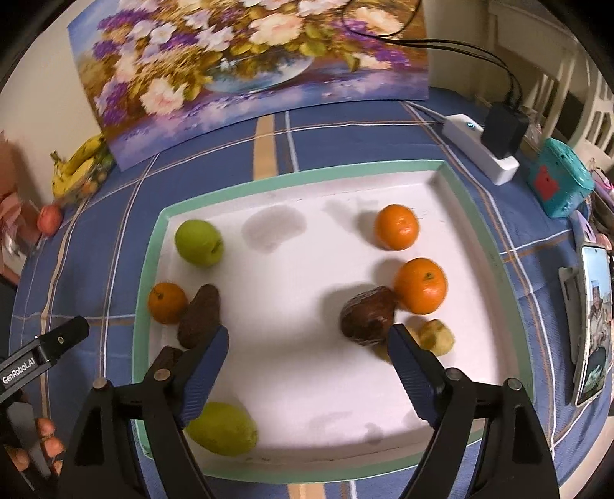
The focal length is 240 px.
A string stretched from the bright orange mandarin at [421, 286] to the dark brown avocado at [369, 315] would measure 3.9 cm.
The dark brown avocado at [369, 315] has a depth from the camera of 12.9 cm.
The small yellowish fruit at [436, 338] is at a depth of 12.6 cm.
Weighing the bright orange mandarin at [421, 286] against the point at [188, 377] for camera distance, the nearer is the point at [188, 377].
